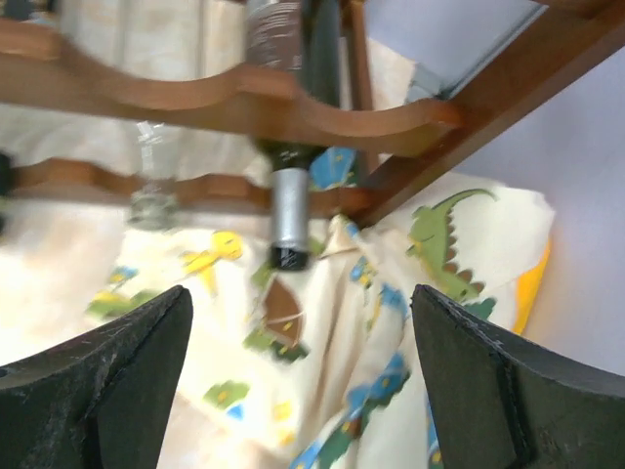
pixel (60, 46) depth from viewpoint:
16.2 centimetres
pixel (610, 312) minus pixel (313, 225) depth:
-12.2 centimetres
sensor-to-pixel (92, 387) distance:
7.9 centimetres
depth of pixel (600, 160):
26.1 centimetres
